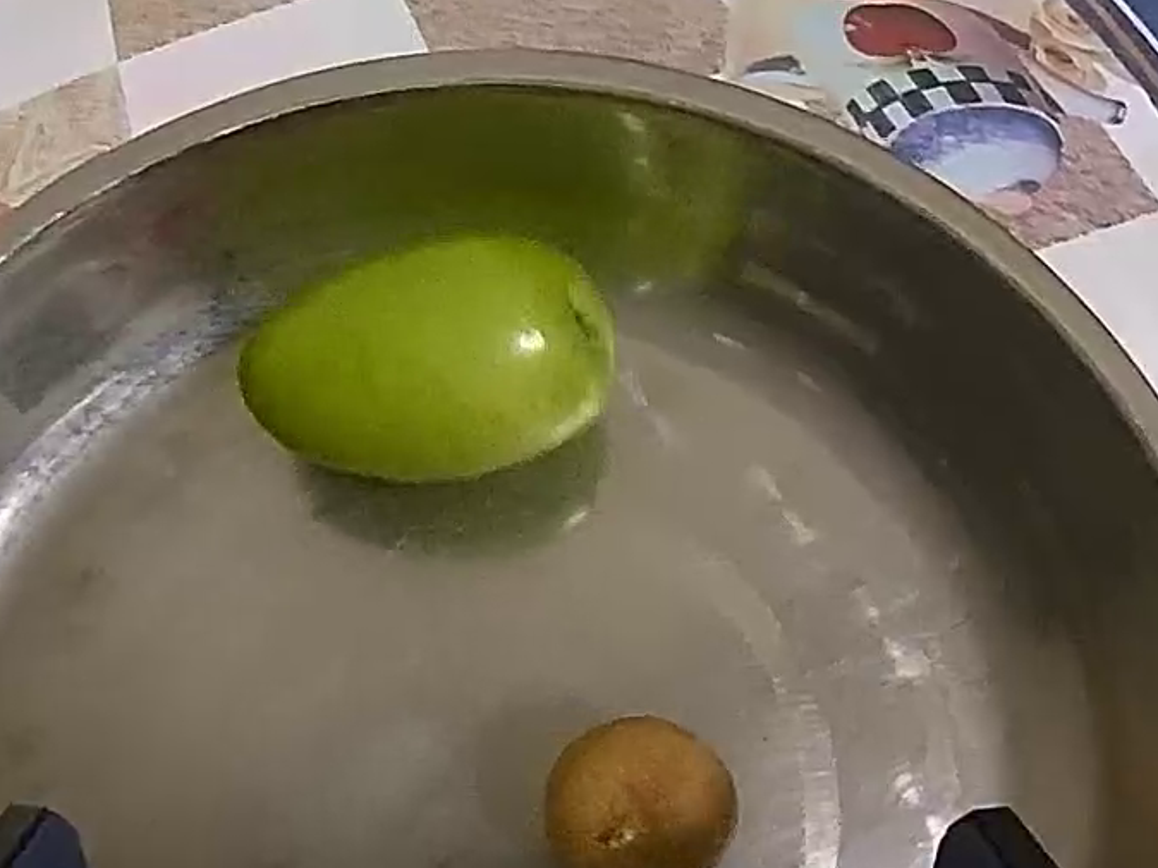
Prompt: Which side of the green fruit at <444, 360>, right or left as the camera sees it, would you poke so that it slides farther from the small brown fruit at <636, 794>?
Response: right

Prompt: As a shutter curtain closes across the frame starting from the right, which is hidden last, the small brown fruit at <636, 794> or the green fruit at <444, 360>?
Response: the green fruit

